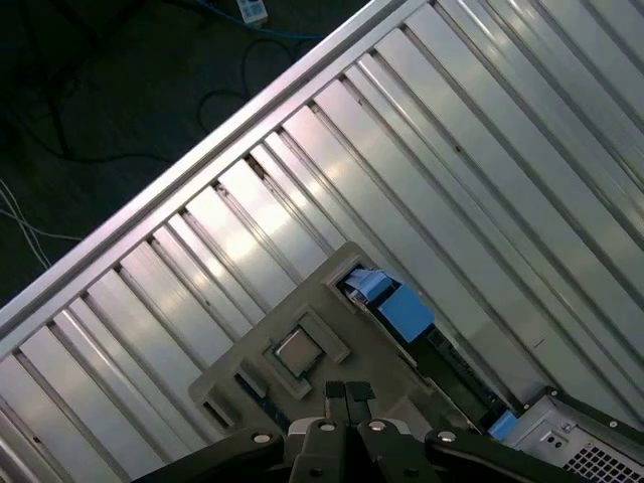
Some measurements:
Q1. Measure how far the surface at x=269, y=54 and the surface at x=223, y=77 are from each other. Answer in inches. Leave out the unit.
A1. 6.1

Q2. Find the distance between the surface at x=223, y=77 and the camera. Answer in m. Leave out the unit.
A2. 1.204

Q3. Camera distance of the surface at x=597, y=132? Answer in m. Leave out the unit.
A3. 0.393

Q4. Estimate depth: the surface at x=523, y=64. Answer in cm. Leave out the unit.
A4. 39.3

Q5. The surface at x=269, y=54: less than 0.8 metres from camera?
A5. No

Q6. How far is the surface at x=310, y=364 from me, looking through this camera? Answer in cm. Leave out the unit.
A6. 35.8

